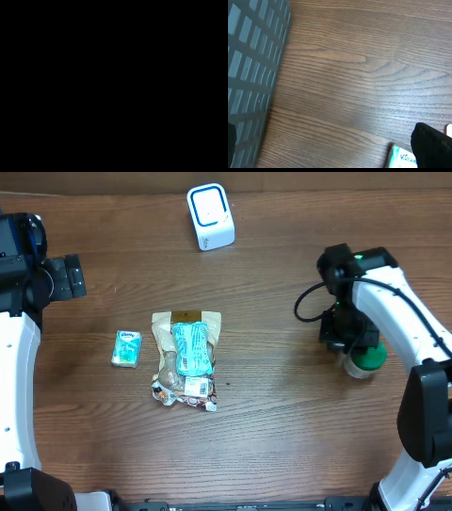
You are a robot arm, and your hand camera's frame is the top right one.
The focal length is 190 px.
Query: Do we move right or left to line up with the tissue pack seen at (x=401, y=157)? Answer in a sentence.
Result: With respect to the fingers, the tissue pack seen at (x=401, y=157) is located on the right.
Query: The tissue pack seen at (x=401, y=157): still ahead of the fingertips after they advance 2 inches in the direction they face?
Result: yep
